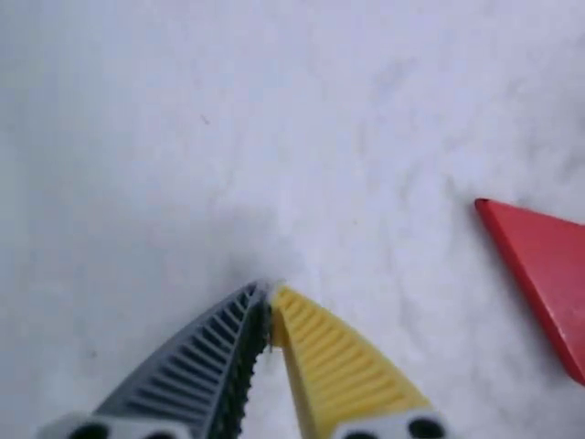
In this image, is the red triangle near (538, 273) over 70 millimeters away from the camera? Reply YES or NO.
YES
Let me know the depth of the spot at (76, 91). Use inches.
About 5.4 inches from the camera.
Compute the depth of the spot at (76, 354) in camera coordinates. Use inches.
Around 5.5 inches.
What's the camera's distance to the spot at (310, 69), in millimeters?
I'd say 136 millimeters.
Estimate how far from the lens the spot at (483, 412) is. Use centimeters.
Depth: 14.0 centimeters.
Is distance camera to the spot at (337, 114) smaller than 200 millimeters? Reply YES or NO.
YES
